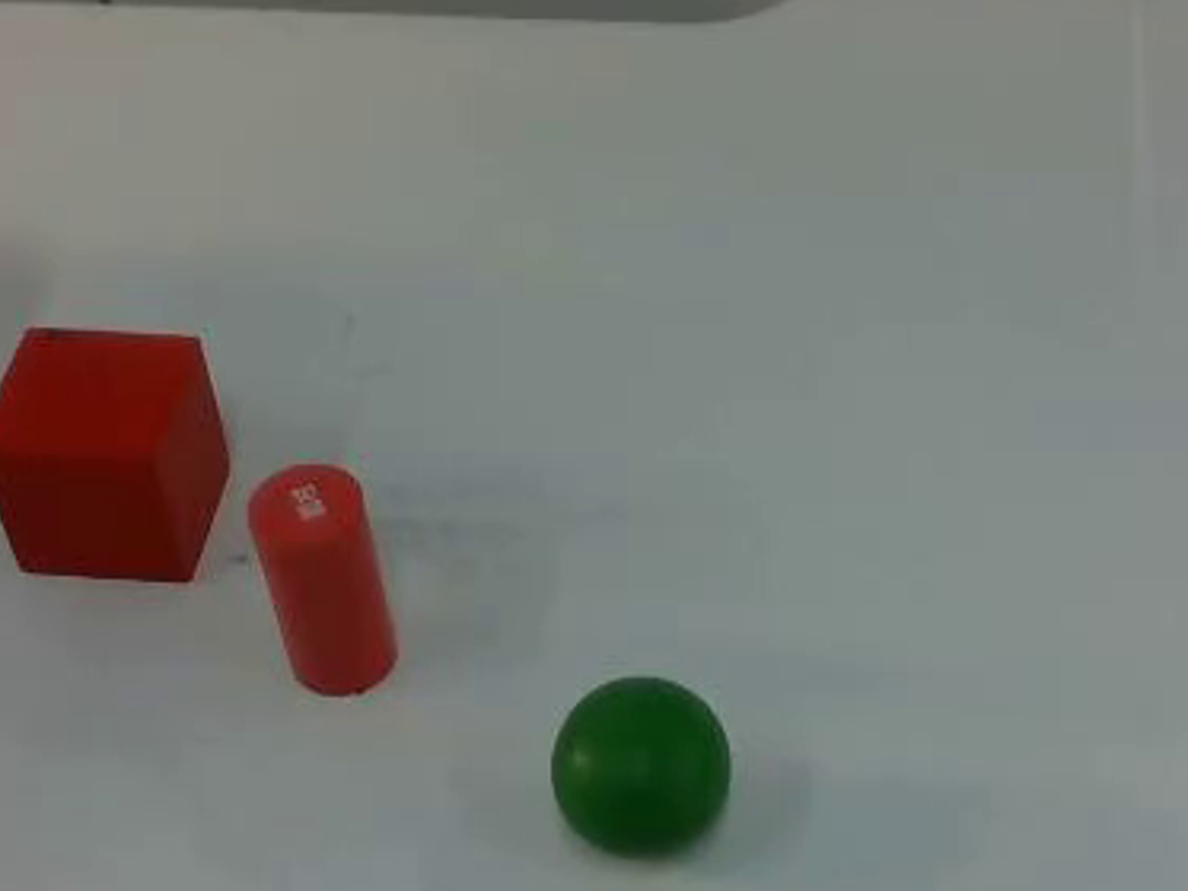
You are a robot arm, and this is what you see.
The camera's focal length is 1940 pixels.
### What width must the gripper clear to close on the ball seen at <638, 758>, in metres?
About 0.041 metres, judging by the image.

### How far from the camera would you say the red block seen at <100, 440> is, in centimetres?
Roughly 49.9 centimetres.

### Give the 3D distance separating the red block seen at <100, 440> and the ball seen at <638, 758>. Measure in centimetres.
16.9 centimetres or so.

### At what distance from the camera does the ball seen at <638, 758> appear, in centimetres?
Looks like 44.4 centimetres.

